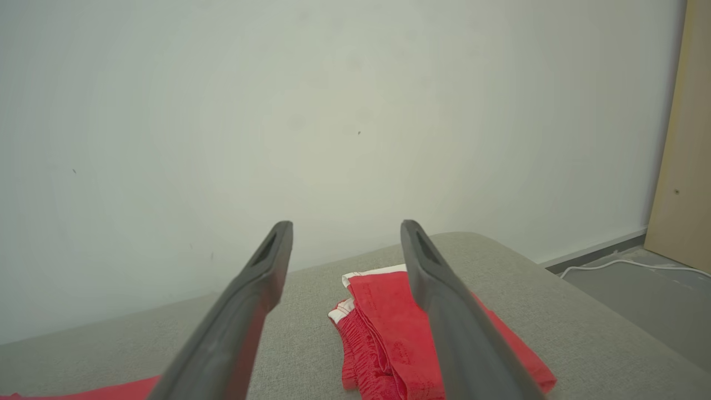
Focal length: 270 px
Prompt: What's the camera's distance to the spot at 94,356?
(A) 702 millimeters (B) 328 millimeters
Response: B

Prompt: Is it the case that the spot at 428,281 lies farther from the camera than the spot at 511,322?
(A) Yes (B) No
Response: B

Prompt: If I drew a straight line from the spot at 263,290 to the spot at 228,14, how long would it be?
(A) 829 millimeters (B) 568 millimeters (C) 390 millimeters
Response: B

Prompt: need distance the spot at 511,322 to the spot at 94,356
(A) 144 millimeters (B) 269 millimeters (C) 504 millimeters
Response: C

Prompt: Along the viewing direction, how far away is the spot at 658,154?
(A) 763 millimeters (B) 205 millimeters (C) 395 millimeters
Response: A

